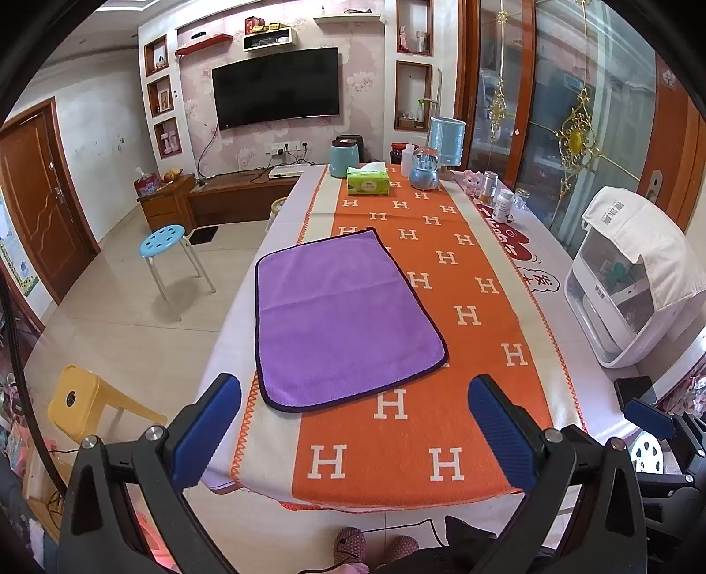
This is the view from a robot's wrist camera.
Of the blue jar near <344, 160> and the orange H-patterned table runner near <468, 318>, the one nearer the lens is the orange H-patterned table runner.
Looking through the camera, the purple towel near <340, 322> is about 44.5 centimeters away.
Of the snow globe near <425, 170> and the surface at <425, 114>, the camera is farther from the surface at <425, 114>.
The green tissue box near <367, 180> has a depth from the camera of 78.6 centimeters.
